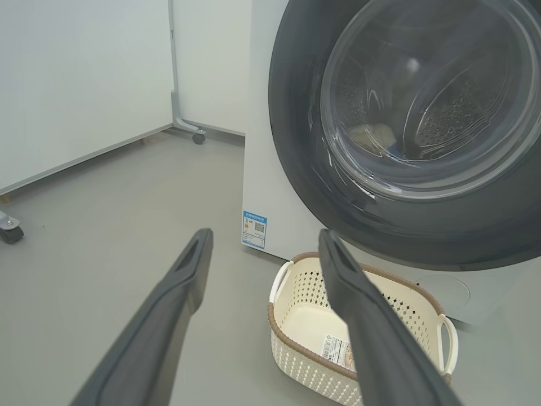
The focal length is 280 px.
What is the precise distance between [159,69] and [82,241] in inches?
35.15

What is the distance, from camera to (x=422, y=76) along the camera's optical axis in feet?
1.51

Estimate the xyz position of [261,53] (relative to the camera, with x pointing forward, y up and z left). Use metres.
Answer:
(0.494, 0.274, 0.017)

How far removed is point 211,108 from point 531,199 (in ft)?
4.30

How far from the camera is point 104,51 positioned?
0.99 meters

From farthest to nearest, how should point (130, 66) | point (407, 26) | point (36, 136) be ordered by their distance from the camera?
point (130, 66), point (36, 136), point (407, 26)

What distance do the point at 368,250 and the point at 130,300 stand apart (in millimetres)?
543

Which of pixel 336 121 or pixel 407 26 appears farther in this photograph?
pixel 336 121

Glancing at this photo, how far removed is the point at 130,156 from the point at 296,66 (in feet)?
3.56

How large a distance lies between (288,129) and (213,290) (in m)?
0.43

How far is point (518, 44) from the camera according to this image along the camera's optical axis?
0.36m

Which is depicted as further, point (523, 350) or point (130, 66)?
point (130, 66)

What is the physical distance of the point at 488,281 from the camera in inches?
21.50

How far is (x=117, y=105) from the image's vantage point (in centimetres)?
113.7

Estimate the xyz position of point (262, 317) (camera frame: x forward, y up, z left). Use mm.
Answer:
(629, -261, 19)

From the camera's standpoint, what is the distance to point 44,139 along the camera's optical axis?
91.3cm

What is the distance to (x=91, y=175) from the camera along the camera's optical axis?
1112 mm

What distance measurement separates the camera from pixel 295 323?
61.4cm

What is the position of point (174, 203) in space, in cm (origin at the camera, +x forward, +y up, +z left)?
(98.7, -0.2, 34.6)

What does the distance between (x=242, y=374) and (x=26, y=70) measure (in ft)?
3.44

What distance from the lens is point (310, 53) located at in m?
0.46

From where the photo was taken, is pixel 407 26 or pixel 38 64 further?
pixel 38 64

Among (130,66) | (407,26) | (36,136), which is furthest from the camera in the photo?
(130,66)
